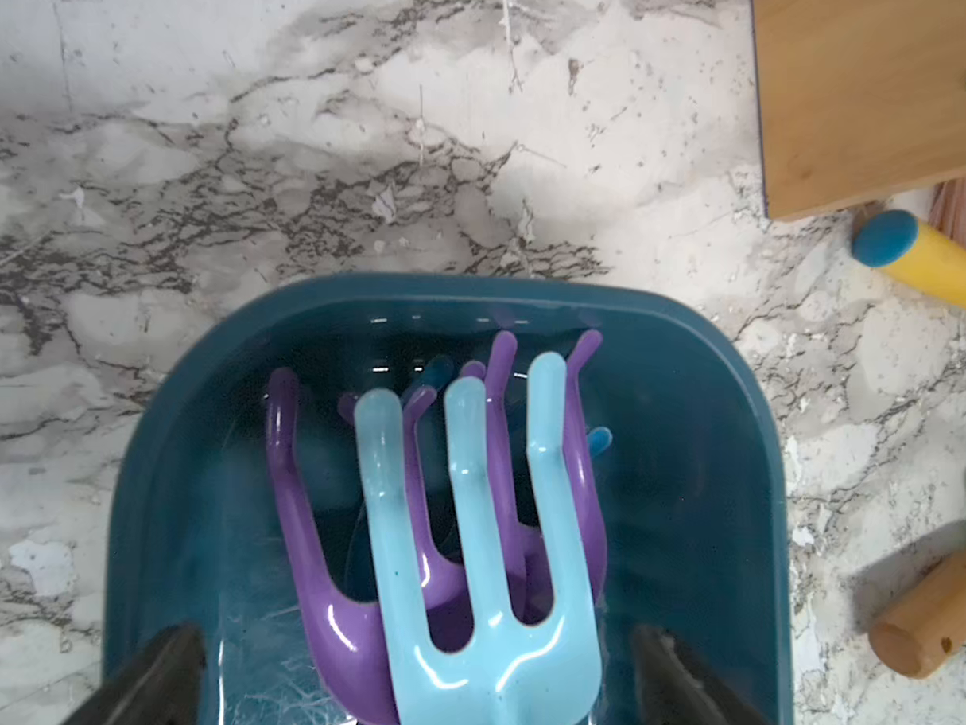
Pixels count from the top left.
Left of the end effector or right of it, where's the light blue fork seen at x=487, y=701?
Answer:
Right.
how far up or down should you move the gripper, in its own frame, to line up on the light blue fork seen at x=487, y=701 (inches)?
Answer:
1.2 inches down.
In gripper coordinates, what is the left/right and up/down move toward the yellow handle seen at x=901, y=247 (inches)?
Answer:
8.4 inches to the right, 0.8 inches up.
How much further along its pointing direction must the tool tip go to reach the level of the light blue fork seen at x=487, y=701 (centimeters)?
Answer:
1.1 centimeters.
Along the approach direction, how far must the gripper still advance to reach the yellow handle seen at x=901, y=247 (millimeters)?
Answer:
164 millimeters.
